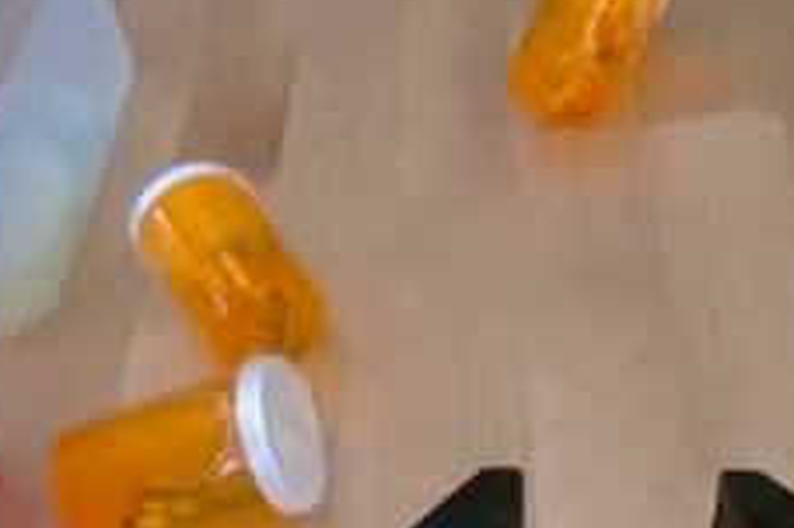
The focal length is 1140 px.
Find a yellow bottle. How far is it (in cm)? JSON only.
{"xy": [603, 1], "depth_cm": 41.9}
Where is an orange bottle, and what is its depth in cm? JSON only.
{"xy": [208, 239], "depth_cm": 37.7}
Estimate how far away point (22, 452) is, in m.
0.383
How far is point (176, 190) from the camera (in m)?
0.383
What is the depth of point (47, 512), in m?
0.363
